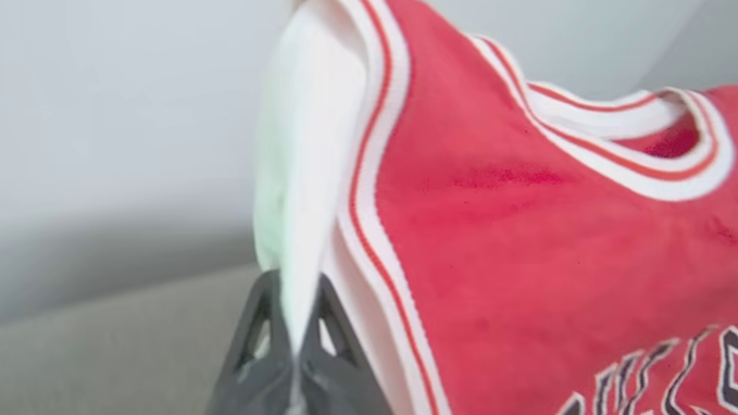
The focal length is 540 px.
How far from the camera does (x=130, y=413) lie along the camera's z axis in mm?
217

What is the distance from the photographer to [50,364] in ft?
0.726

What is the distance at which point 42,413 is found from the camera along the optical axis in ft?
0.675

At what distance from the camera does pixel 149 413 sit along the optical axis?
219 millimetres
